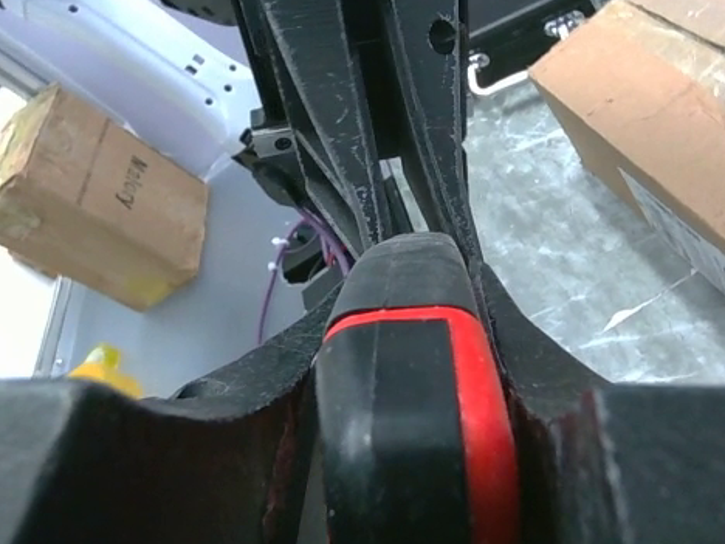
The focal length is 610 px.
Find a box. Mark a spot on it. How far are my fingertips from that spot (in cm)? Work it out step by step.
Where the fingertips would meet: at (423, 275), depth ≈ 14.9 cm
Box: at (73, 194), depth ≈ 61.0 cm
Ahead = object depth - fingertip depth = 61.0 - 14.9 = 46.1 cm
Right of the fingertips ≈ -37.0 cm
Down from the fingertips ≈ -2.4 cm
Straight-line distance = √(ahead² + right² + down²) = √(46.1² + (-37.0)² + (-2.4)²) = 59.2 cm
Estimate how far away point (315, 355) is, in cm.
8.8
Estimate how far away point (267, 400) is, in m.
0.069
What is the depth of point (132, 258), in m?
0.665
